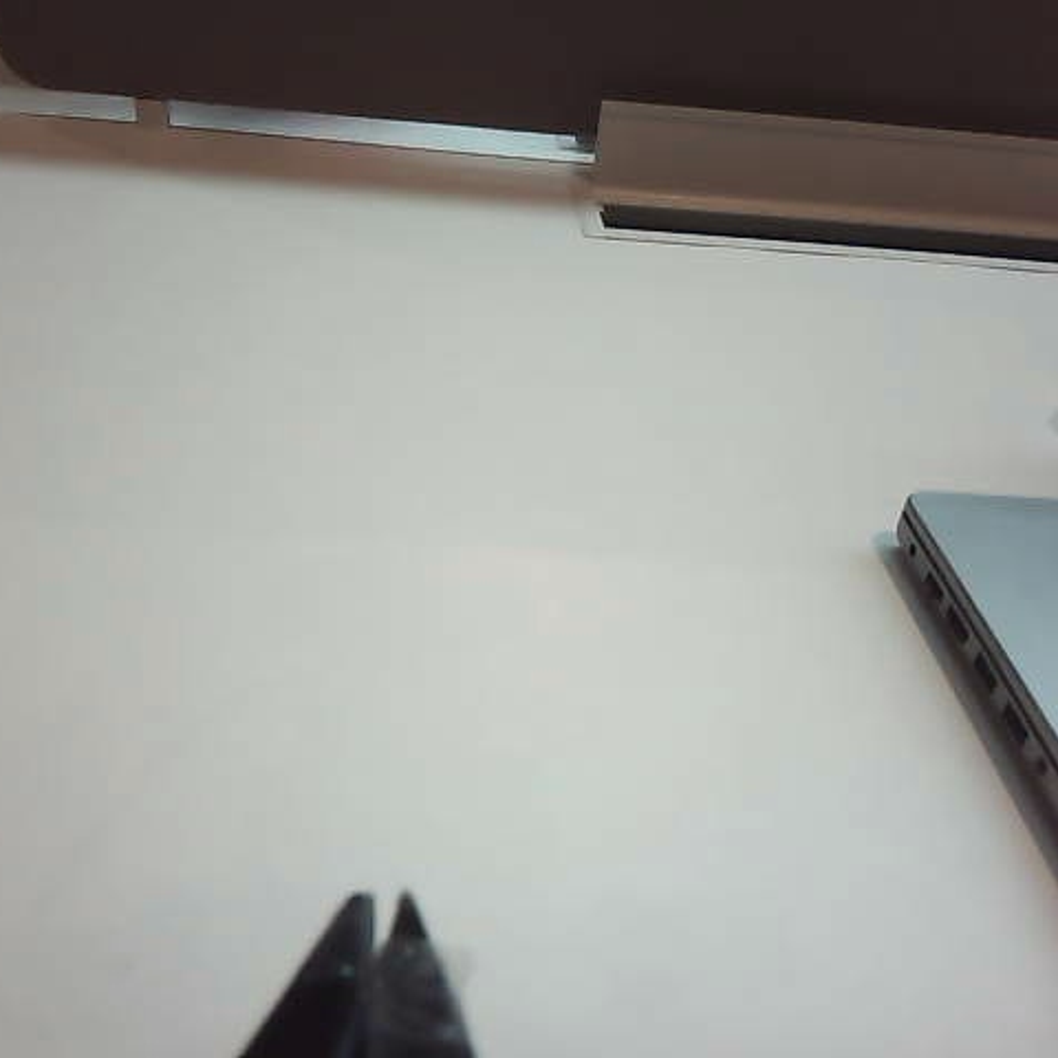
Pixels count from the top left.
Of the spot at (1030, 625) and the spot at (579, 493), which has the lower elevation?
The spot at (579, 493).
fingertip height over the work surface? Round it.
13 centimeters.
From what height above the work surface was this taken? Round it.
21 centimeters.
